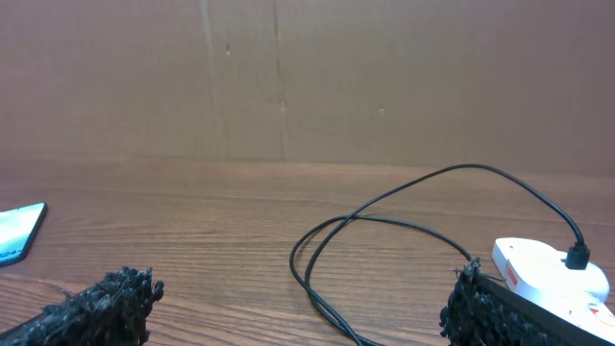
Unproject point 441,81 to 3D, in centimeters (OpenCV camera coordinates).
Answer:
(24.0, -15.8, 54.4)

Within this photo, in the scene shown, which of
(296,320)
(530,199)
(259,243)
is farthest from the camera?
(530,199)

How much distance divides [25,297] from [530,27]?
30.48 inches

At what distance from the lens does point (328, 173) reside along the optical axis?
59.9cm

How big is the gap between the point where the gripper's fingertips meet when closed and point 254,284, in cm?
27.3

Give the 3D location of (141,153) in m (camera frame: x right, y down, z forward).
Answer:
(-0.381, -0.042, 0.726)

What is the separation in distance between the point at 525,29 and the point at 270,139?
18.83 inches

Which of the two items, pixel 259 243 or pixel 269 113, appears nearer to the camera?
pixel 259 243

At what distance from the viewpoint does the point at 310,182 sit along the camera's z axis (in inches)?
22.35

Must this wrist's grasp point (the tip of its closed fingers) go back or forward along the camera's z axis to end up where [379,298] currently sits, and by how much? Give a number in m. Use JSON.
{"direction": "forward", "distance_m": 0.225}

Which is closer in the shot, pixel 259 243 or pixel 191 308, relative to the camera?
pixel 191 308

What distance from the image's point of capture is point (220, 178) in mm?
598

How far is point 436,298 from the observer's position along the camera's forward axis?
0.317m

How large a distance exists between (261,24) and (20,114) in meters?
0.654

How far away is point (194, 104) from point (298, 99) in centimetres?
22.3

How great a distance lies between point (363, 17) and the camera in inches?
20.79

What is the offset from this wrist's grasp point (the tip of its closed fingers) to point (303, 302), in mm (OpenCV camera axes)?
(-1, 100, 226)

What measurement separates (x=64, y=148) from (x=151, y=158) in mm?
251

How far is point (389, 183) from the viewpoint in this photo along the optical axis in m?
0.550

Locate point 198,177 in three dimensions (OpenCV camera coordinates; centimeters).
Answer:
(-20.7, 1.2, 60.7)

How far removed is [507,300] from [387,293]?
27.3 cm

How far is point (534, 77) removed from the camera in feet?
1.684

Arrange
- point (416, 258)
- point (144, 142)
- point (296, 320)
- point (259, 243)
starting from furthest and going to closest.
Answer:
point (144, 142) → point (259, 243) → point (416, 258) → point (296, 320)

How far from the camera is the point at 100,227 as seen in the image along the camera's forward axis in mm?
463

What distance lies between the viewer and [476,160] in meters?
0.587

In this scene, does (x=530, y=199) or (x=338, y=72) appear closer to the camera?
(x=530, y=199)

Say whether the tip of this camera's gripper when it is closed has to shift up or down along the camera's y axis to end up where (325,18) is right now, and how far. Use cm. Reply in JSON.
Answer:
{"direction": "up", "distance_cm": 30.0}
